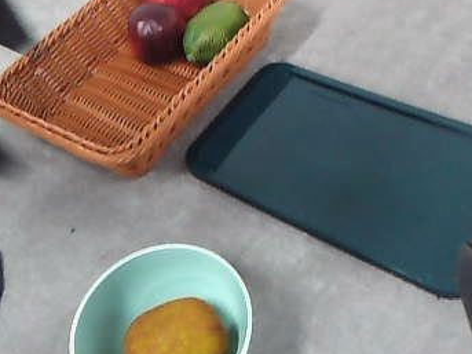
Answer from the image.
Operator: Which border of the frame, right or left, lies furthest from the bowl near [102, 316]?
(1) left (2) right
Robot: 2
Operator: Would shoving the plate near [363, 177] rightward bring it closer to the middle of the picture?
(1) yes (2) no
Robot: 2
Operator: Would the left arm have the shorter reach to the plate near [363, 177], if arms stood at the photo's left and right edges?
(1) no (2) yes
Robot: 1
